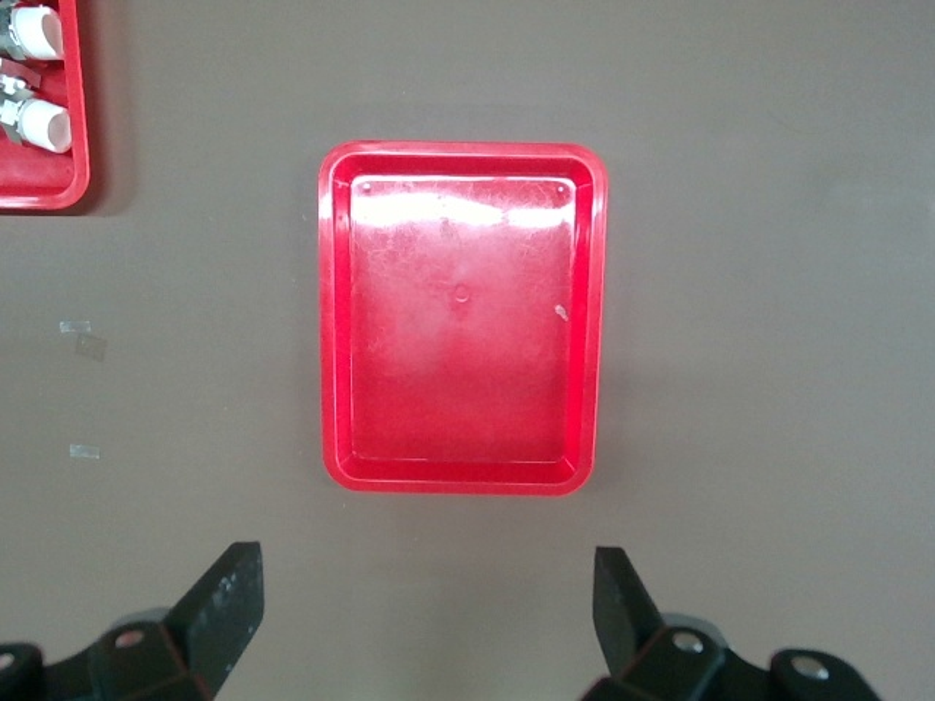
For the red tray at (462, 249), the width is 10 in.
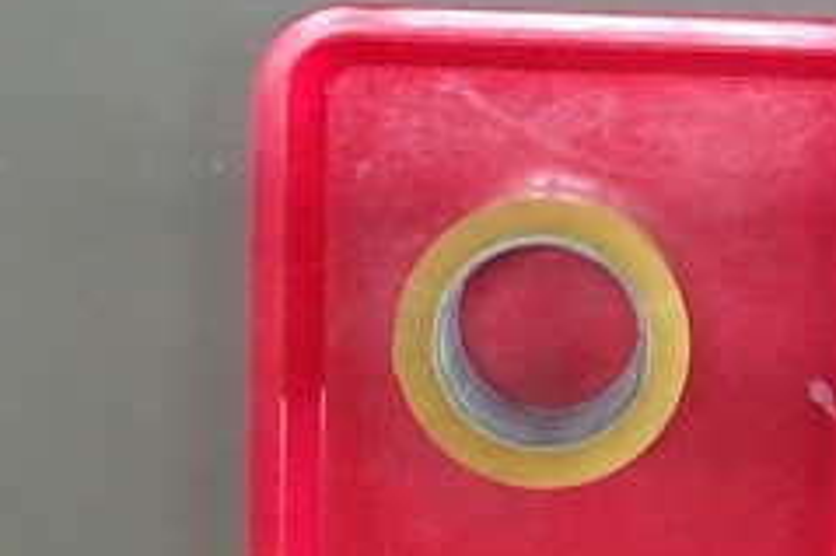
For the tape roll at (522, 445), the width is 4 in.
